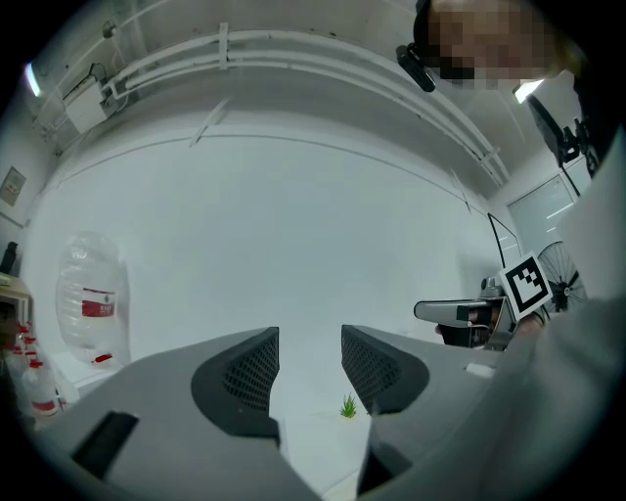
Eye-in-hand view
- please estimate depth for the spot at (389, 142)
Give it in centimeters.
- About 115.4cm from the camera.
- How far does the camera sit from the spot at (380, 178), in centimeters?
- I'd say 86.5cm.
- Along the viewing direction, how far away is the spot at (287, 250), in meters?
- Around 0.586m.
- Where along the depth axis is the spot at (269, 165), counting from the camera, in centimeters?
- I'd say 71.2cm.
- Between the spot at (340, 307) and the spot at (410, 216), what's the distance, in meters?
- Looks like 0.707m.
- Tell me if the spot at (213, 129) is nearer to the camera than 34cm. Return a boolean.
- False
